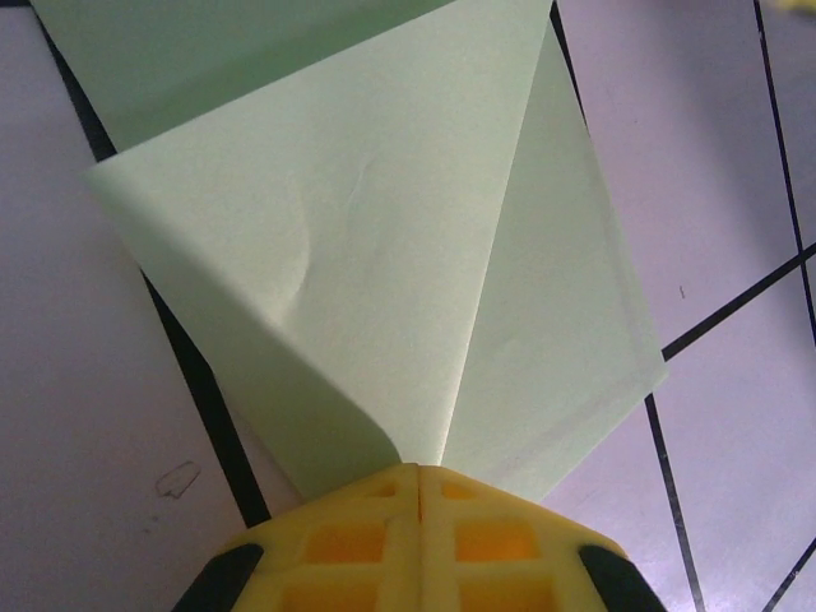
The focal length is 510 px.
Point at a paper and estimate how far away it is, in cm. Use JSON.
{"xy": [313, 222], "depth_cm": 8.3}
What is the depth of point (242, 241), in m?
0.077
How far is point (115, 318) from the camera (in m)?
0.071
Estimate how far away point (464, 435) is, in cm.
10.2
